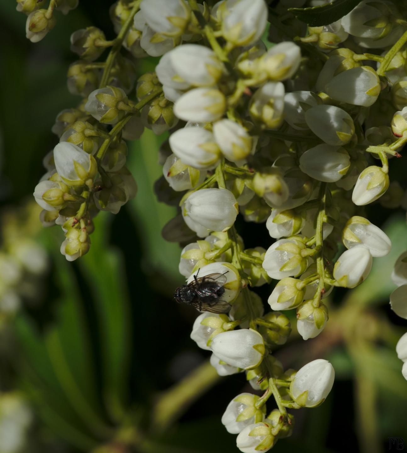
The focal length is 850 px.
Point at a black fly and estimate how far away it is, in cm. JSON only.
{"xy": [204, 293], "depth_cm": 10.5}
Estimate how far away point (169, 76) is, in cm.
9.8
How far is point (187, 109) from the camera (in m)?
0.092
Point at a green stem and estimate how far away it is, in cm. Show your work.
Position in the image: (320, 245)
Edge pixels: (319, 305), (322, 182)
Size in pixels = sqrt((322 - 319)^2 + (305 - 182)^2) = 123 px
Physical size: about 1.5 cm
Depth = focal length * physical size / size in pixels = 850 * 1.5 / 123 = 10.4 cm
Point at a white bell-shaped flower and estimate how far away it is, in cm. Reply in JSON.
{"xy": [190, 67], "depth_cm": 9.1}
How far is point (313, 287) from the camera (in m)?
0.105
